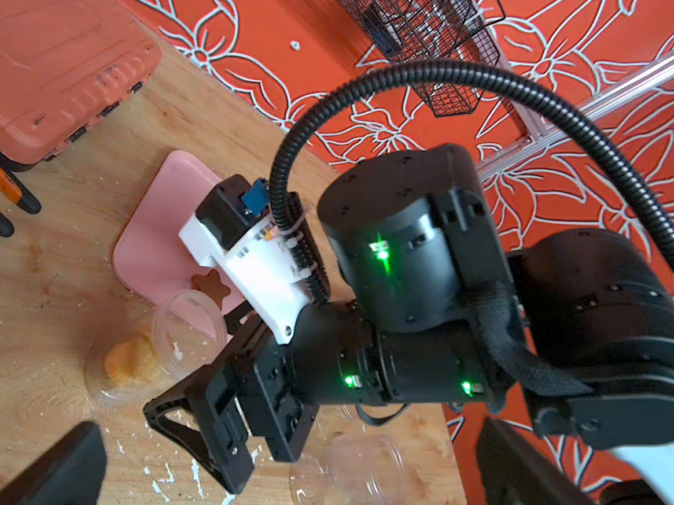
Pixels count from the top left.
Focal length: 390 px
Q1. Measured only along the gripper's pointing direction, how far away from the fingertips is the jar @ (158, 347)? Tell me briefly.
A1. The jar @ (158, 347) is 15.6 cm ahead.

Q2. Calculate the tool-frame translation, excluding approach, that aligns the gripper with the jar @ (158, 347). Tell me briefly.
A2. It's 9.5 cm left and 12.1 cm down.

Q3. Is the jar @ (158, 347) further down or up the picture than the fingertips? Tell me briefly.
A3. In the picture, the jar @ (158, 347) appears further up.

